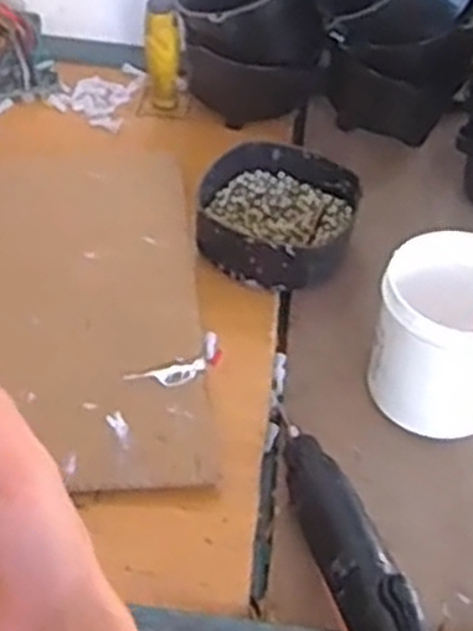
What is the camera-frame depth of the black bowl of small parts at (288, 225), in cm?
73.7
